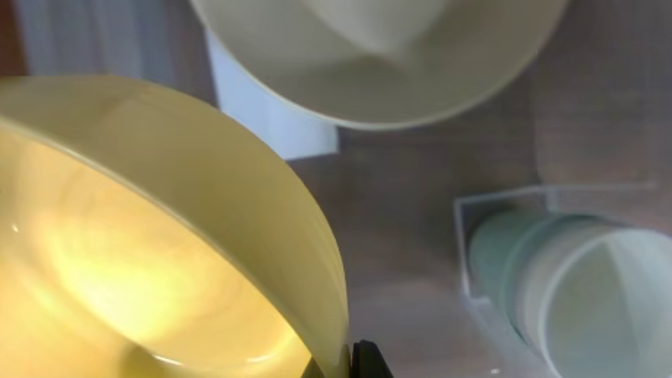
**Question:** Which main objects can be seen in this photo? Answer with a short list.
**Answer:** two bowls, stacked cups, black gripper tips

**Question:** The cream bowl at x=380, y=16 or the cups at x=614, y=308: which one is nearer the camera?
**Answer:** The cups

**Question:** The spot at pixel x=63, y=355 further away than the spot at pixel x=330, y=178? Yes or no?
**Answer:** No

**Question:** What's the depth of the spot at pixel x=666, y=75 in this frame?
**Answer:** 32.5 cm

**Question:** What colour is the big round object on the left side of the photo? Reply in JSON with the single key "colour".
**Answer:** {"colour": "yellow"}

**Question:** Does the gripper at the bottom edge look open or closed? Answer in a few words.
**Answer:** nearly closed, on the bowl's rim

